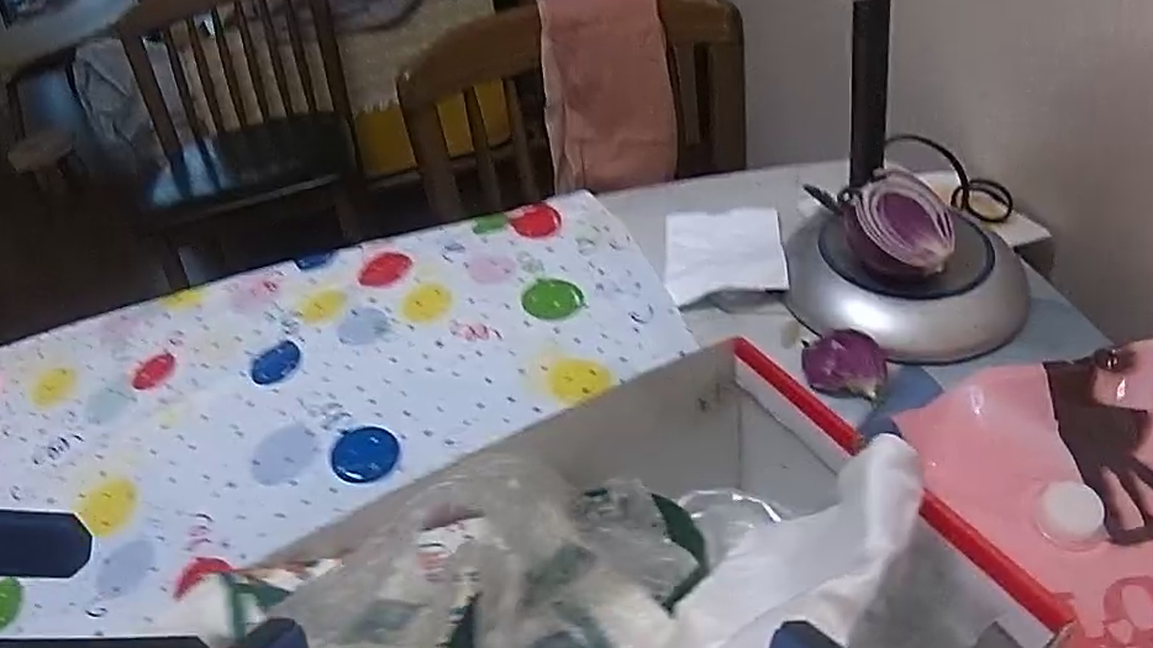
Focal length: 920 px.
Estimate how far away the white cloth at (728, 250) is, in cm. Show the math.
Physical span ≈ 8.6 cm
Edge pixels: (665, 262), (781, 242)
Apparent span = √((781 - 665)² + (262 - 242)²) = 118 px
Depth = focal length × physical span / apparent span = 920 × 8.6 / 118 = 67.1 cm
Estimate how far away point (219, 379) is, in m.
0.62
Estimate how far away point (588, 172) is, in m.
1.14
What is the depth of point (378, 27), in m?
1.79
